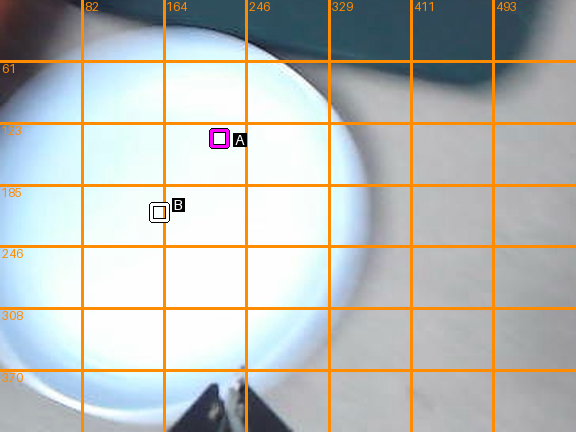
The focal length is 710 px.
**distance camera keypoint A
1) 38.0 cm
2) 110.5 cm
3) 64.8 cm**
1

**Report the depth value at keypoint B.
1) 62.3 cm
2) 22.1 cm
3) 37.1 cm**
3

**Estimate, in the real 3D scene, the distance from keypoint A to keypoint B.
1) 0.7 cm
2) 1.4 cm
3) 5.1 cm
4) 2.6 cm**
3

